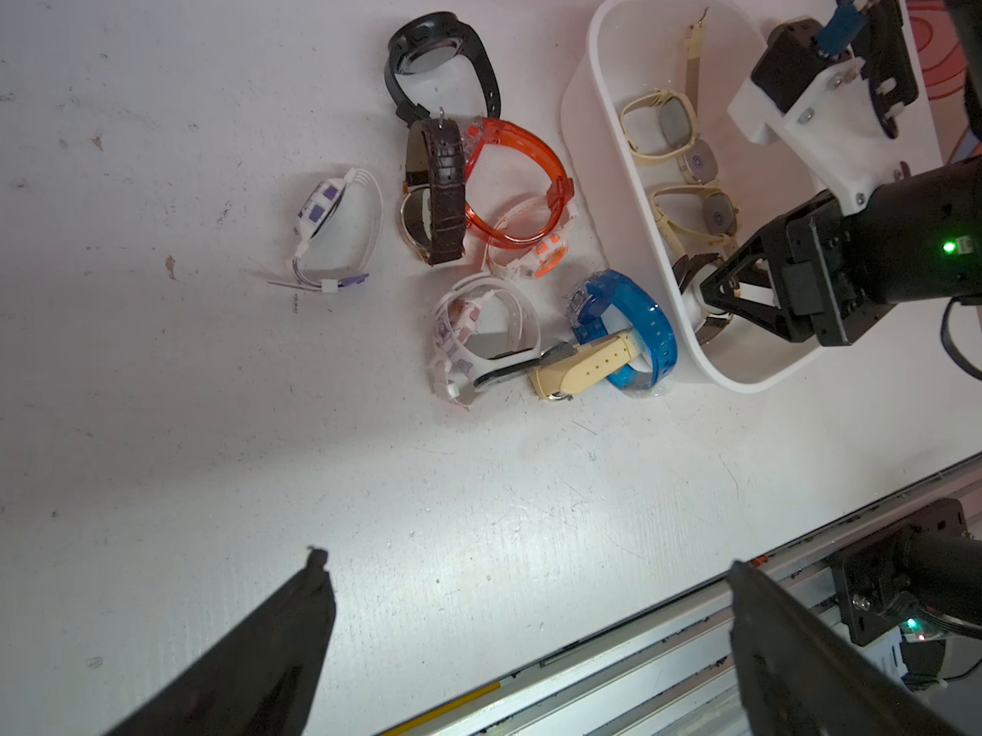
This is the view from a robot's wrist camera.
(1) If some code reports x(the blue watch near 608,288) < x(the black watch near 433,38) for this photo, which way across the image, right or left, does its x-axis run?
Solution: left
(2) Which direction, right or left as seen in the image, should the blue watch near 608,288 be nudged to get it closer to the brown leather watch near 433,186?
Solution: left
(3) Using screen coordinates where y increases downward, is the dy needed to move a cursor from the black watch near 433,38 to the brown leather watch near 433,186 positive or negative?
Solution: positive
